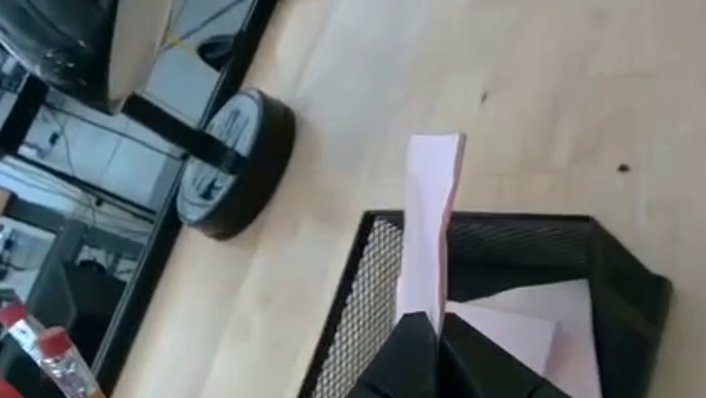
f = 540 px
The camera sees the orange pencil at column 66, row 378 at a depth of 0.14 m.
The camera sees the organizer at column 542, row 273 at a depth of 0.19 m.
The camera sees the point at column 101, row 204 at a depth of 2.74 m.
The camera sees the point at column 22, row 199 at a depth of 2.40 m.
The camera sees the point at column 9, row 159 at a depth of 2.50 m.
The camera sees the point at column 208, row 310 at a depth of 0.40 m.
